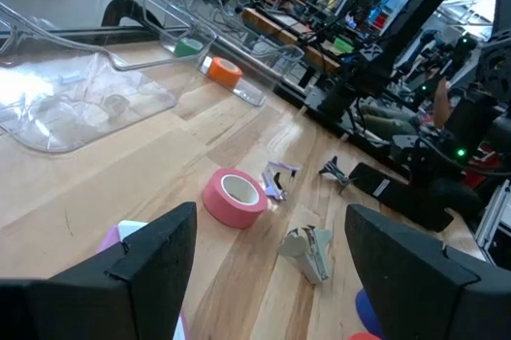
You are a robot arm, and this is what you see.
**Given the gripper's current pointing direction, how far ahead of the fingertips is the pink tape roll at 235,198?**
19.7 centimeters

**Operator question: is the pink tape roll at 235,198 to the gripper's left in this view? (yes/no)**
yes

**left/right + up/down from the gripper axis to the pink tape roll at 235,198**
left: 2.1 centimeters / down: 8.3 centimeters

